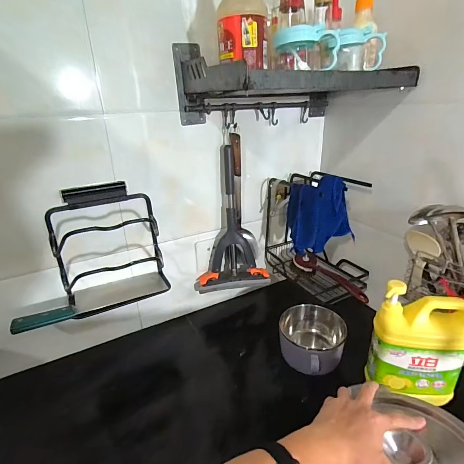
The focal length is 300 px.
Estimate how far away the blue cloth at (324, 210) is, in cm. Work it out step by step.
Opposite edges: (321, 177), (321, 252)
Actual span ≈ 18.0 cm
Span in pixels = 252 − 177 = 75 px
Distance from the camera = focal length × actual span / span in pixels = 300 × 18.0 / 75 = 72.0 cm
